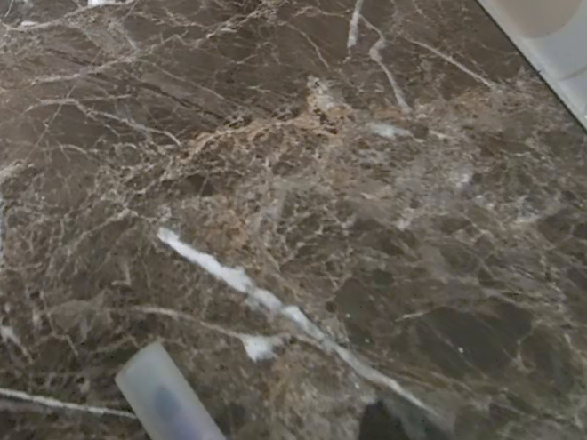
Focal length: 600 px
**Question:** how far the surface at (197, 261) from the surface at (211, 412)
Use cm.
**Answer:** 4.0

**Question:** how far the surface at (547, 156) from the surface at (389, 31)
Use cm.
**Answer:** 7.1

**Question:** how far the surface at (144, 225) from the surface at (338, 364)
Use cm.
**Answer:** 6.5

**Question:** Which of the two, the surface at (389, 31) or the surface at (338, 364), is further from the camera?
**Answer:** surface at (389, 31)

